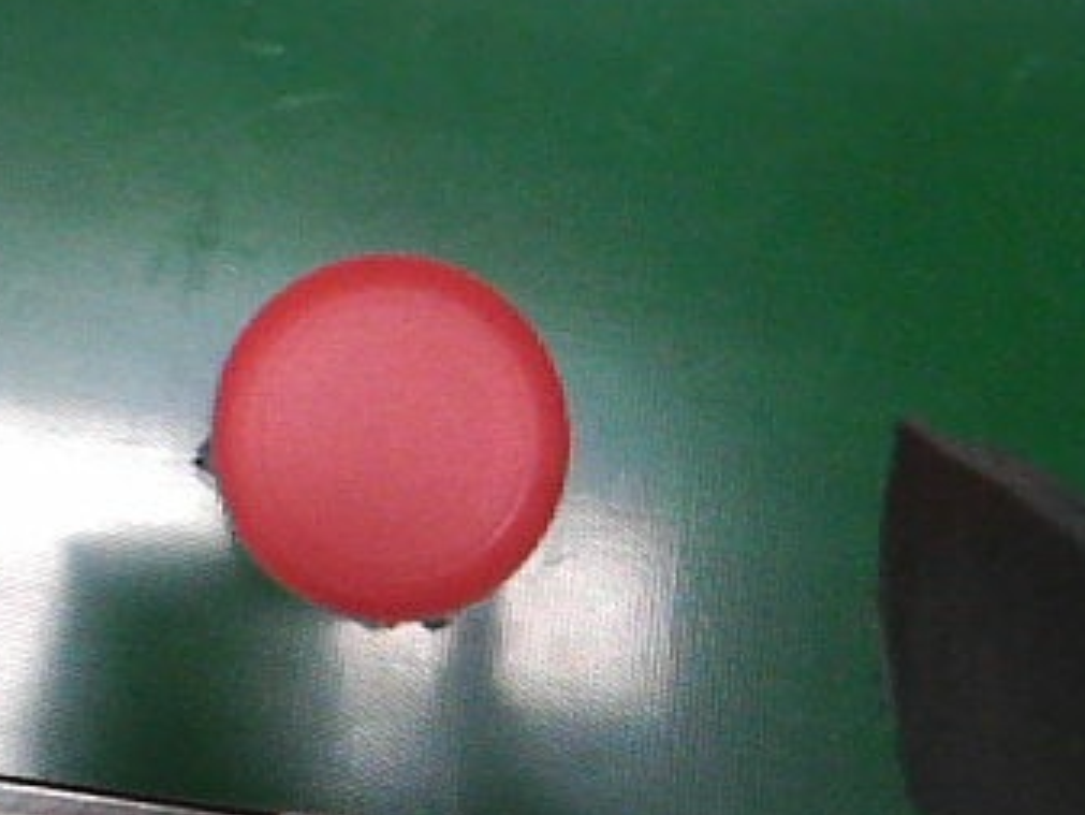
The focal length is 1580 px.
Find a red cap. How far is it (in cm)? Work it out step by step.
Pixel: (387, 413)
Endpoints: (391, 256), (391, 620)
Size in pixels = 620 - 256 = 364 px
Real size ≈ 3.9 cm
Depth = focal length × real size / size in pixels = 1580 × 3.9 / 364 = 16.9 cm
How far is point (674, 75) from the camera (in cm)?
25.4
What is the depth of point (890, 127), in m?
0.254
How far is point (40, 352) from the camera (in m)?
0.238
